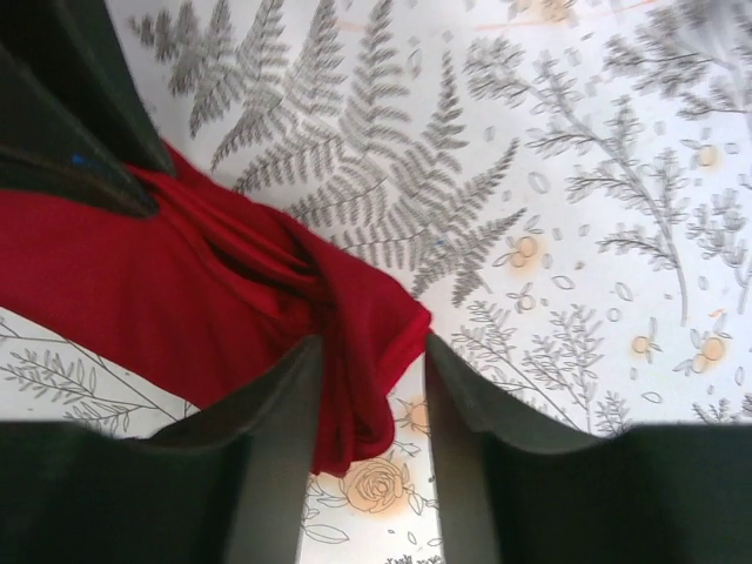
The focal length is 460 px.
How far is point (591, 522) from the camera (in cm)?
4.0
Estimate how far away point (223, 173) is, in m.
0.167
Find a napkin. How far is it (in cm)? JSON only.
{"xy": [178, 283], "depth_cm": 16.3}
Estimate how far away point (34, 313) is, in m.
0.156
